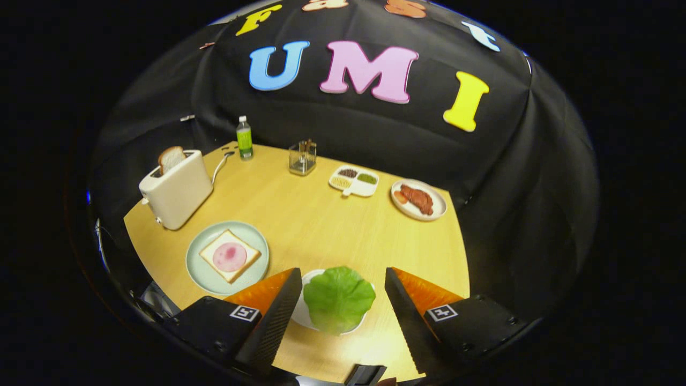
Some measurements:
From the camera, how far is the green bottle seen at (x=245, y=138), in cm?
59.3

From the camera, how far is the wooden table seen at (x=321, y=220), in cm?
45.1

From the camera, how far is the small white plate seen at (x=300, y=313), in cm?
23.9

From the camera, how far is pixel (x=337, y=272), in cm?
28.1

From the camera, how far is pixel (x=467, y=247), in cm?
69.6

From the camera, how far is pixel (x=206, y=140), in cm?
78.8

